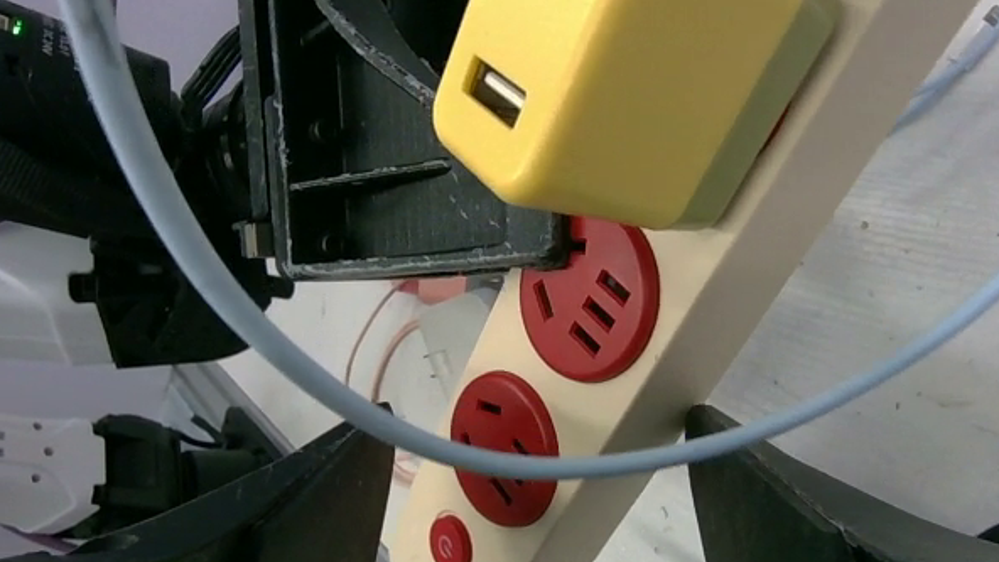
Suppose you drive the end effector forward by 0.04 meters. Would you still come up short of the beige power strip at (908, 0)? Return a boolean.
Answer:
False
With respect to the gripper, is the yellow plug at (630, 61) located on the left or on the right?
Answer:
Right.
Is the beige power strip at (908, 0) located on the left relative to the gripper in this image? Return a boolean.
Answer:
False
